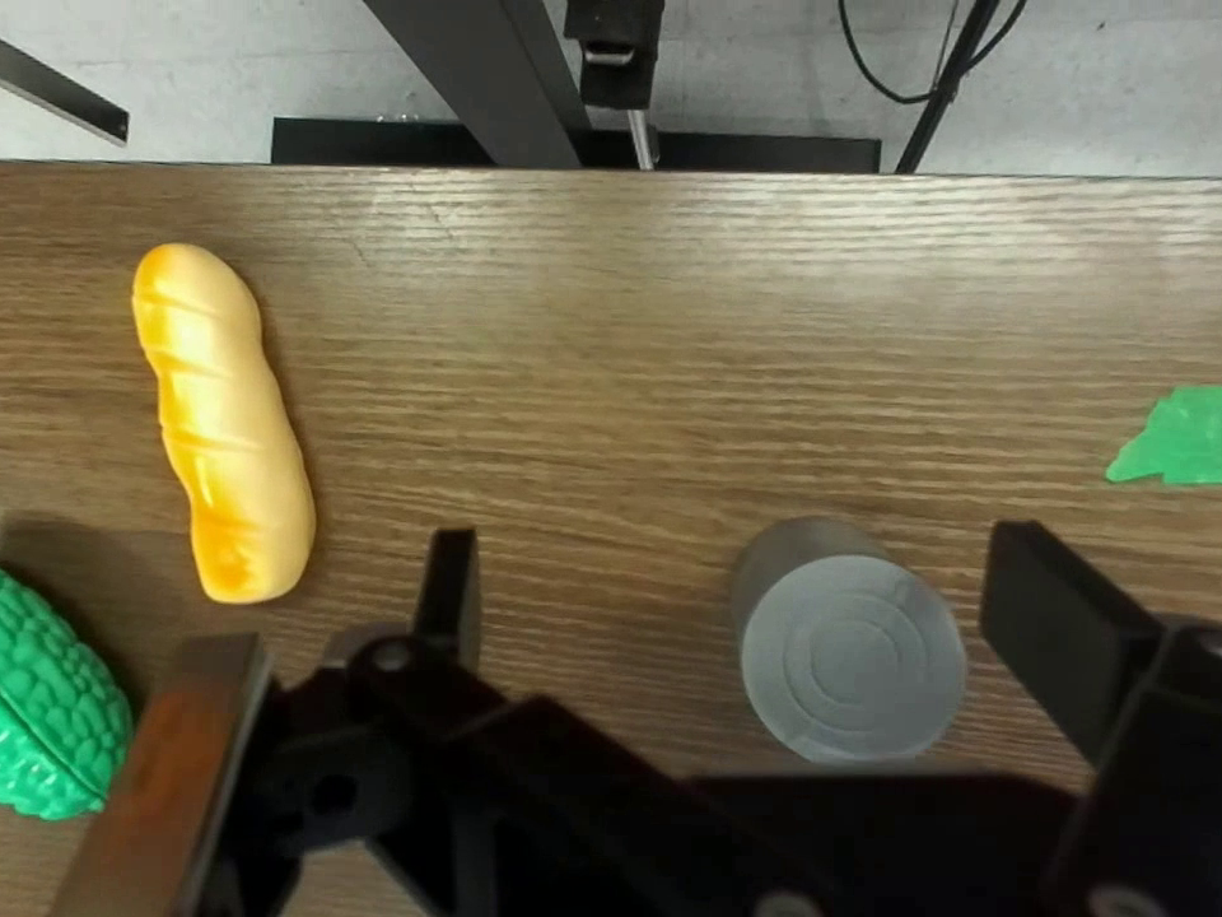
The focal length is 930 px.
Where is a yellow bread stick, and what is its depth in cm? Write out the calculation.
Location: (227, 428)
Opposite edges: (178, 245), (271, 597)
Apparent size = sqrt((271 - 178)**2 + (597 - 245)**2) = 364 px
Actual size ~ 10.1 cm
Distance from the camera = focal length * actual size / apparent size = 930 * 10.1 / 364 = 25.8 cm
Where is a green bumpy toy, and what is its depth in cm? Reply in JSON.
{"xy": [12, 692], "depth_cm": 24.6}
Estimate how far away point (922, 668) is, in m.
0.195
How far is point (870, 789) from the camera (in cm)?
9.6
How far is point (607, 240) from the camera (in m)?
0.260
